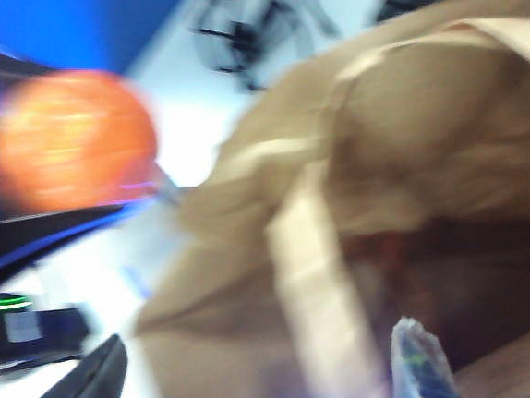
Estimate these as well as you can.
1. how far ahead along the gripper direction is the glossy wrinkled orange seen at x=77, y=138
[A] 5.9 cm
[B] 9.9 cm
[B] 9.9 cm
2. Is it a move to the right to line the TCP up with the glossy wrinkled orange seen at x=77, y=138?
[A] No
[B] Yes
[A] No
